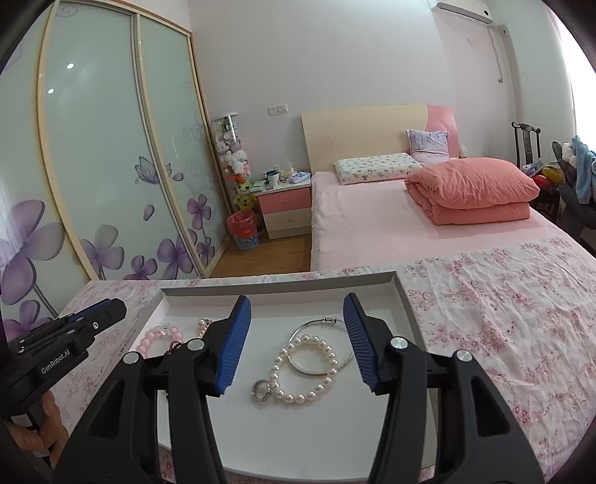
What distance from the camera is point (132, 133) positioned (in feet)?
3.32

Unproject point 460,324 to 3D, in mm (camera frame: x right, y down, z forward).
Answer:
(178, 90, 192)

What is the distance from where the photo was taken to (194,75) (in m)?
1.61

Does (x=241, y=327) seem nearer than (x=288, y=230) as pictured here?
Yes

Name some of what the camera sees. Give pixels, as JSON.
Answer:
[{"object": "silver bangle", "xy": [320, 331]}, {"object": "white pearl bracelet", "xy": [309, 369]}, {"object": "silver ring charm", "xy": [261, 391]}]

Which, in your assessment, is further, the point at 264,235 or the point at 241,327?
the point at 264,235

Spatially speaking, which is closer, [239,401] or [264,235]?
[239,401]

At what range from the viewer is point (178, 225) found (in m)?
1.47

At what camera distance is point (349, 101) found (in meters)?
1.75

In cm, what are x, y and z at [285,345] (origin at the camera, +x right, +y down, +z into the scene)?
(-1.2, 10.8, 22.4)

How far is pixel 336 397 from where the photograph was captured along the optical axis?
0.538 feet

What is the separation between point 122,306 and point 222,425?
5.40 inches

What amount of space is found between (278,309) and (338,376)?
0.12 metres

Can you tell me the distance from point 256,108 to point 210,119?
47.9 centimetres

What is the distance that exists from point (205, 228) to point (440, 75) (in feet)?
8.73

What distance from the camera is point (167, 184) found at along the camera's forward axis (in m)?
1.33

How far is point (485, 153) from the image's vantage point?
1.77 meters

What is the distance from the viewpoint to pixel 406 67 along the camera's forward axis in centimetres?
150.2
